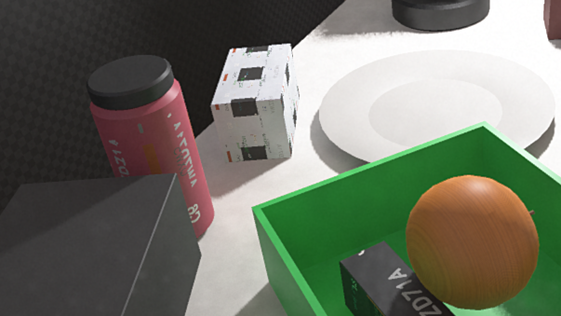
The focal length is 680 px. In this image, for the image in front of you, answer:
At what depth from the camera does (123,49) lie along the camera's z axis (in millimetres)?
973

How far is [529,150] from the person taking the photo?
614 millimetres

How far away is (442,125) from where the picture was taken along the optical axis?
66.4cm

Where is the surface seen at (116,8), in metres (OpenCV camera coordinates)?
(-0.223, -0.204, 0.949)

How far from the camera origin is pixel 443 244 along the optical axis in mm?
389

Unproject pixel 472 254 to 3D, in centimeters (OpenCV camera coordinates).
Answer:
(11.0, 5.5, 38.1)

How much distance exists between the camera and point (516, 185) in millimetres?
509

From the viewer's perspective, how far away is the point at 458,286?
390 millimetres

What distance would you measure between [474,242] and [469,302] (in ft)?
0.13

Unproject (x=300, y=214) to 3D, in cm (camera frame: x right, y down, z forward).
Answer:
(1.5, 4.2, 50.3)

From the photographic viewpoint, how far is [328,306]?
0.49m

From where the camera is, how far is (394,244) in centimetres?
53.7

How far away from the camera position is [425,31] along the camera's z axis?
2.795ft
